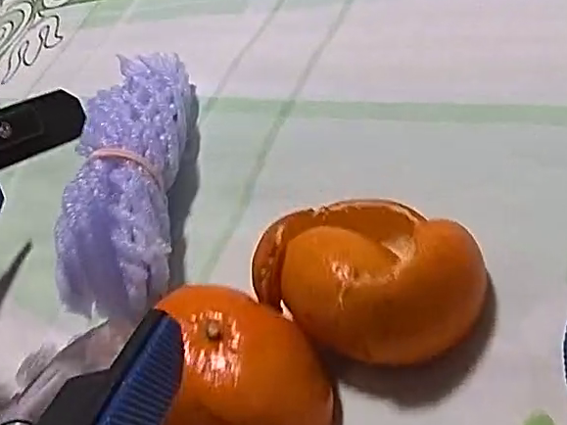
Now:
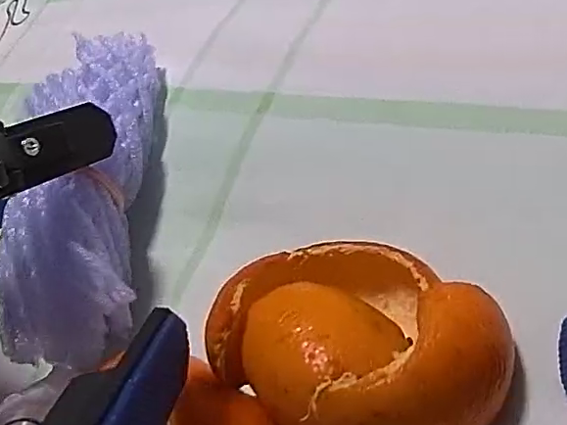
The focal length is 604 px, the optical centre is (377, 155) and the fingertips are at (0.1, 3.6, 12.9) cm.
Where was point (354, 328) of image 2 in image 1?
[368, 253]
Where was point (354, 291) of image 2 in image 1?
[366, 234]
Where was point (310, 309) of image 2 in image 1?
[334, 242]
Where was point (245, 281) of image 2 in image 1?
[283, 225]
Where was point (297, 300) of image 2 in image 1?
[323, 236]
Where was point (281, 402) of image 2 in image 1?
[313, 306]
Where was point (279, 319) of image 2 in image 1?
[311, 247]
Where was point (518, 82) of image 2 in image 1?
[487, 86]
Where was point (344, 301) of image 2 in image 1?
[359, 237]
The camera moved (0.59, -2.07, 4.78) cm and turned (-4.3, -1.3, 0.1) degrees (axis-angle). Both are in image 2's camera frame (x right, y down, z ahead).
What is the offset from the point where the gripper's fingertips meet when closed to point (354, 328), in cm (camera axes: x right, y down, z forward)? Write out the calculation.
Same point in image 1: (368, 253)
Lens distortion: small
Corrected for the turn = (368, 253) rotated by (4.3, 1.3, -0.1) degrees = (382, 207)
Parallax in y = 207 - 328 = -121 px
Pixels from centre = 207 - 155 = 52 px
Depth = (focal length × move down - pixels from centre × move ahead) / parallax = (604 × (-2.07) - 52 × 4.78) / (-121) = (-1250.28 - 248.56) / (-121) = -1498.84 / (-121) = 12.4 cm
Right of the camera ≈ -0.5 cm
Down from the camera ≈ 3.7 cm
Offset = (right, down, depth) - fingertips = (-0.5, 3.7, 12.4) - (0.1, 3.6, 12.9) = (-0.6, 0.1, -0.5) cm
Would the fingertips close on that exact spot? yes
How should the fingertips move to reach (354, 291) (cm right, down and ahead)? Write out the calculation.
Same point in image 1: (366, 234)
Lens distortion: small
Corrected for the turn = (366, 234) rotated by (4.3, 1.3, -0.1) degrees = (380, 188)
Parallax in y = 188 - 291 = -103 px
Pixels from centre = 188 - 155 = 33 px
Depth = (focal length × move down - pixels from centre × move ahead) / parallax = (604 × (-2.07) - 33 × 4.78) / (-103) = (-1250.28 - 157.74) / (-103) = -1408.02 / (-103) = 13.7 cm
Right of the camera = (x - centre x) × depth / focal length = (354 - 377) × 13.7 / 604 = -0.5 cm
Down from the camera = (y - centre y) × depth / focal length = (291 - 155) × 13.7 / 604 = 3.1 cm
Offset = (right, down, depth) - fingertips = (-0.5, 3.1, 13.7) - (0.1, 3.6, 12.9) = (-0.6, -0.5, 0.8) cm
Would the fingertips close on that exact spot? maybe
